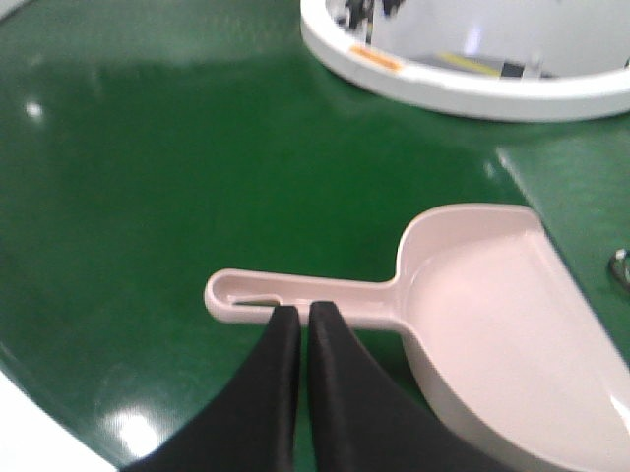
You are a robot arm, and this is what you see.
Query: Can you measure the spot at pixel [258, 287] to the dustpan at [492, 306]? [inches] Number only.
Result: 7.9
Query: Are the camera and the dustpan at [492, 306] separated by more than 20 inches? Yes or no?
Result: no
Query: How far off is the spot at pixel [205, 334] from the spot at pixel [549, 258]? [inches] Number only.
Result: 11.6
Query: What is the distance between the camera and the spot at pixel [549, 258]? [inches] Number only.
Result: 16.5
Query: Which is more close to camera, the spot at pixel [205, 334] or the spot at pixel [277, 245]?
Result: spot at pixel [205, 334]
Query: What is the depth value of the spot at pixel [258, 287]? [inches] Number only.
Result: 11.6
